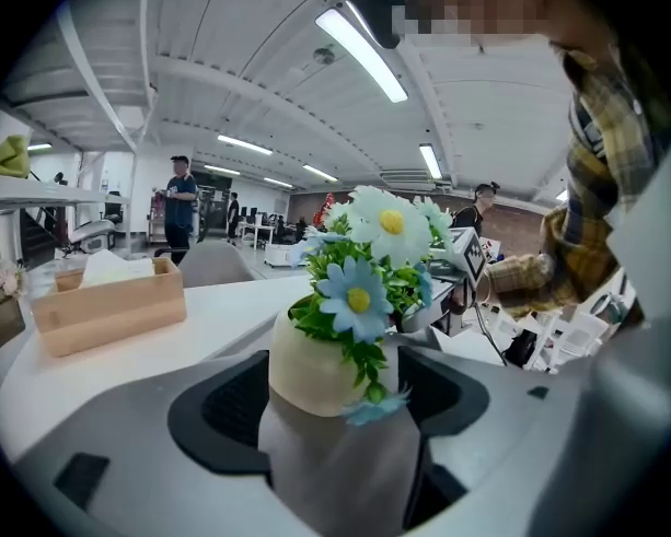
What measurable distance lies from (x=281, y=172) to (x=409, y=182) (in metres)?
3.701

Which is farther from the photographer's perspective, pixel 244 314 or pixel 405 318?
pixel 244 314

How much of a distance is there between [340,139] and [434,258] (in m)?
3.716

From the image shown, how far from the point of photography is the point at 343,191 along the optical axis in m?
4.726

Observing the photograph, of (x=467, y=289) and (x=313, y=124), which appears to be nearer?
(x=467, y=289)

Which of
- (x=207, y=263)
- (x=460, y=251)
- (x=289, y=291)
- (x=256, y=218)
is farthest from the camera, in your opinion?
(x=256, y=218)

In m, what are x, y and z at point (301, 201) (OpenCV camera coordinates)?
(-1.034, -2.050, 4.799)

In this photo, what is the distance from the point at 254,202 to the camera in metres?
4.629

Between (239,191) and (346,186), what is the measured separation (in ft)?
11.070

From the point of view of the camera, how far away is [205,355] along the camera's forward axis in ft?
0.509

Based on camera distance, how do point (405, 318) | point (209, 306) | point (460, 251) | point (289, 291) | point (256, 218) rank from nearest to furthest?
point (405, 318) < point (460, 251) < point (209, 306) < point (289, 291) < point (256, 218)

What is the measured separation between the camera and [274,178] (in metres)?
4.534

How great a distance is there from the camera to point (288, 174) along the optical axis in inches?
179.30

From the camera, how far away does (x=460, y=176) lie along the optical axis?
10.340ft

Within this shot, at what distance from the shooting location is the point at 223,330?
0.698 feet

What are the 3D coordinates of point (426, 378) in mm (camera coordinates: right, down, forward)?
(41, 49, 60)

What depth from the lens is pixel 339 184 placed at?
15.311ft

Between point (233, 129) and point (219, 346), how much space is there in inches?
180.22

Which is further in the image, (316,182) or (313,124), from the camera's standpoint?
(316,182)

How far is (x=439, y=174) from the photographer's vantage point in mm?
2765

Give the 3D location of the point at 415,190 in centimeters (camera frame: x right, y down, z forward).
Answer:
(226.8, -221.3, 419.2)

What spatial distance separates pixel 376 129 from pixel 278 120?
1.827m

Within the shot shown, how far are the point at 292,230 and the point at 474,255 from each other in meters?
4.885
